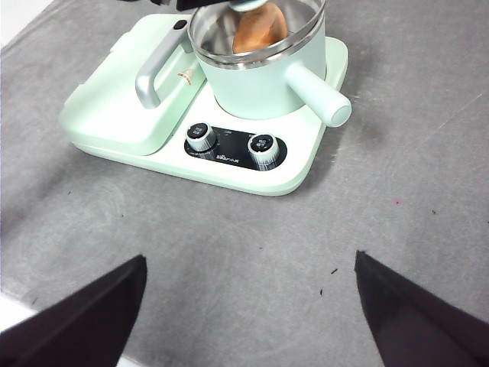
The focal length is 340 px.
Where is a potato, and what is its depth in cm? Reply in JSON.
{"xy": [260, 27], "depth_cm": 38.6}
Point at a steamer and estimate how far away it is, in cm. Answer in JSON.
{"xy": [263, 73], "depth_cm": 36.5}
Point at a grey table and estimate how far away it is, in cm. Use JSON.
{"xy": [229, 252], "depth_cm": 40.0}
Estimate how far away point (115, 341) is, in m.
0.10
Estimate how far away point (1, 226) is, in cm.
50.4
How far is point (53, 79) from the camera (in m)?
0.69
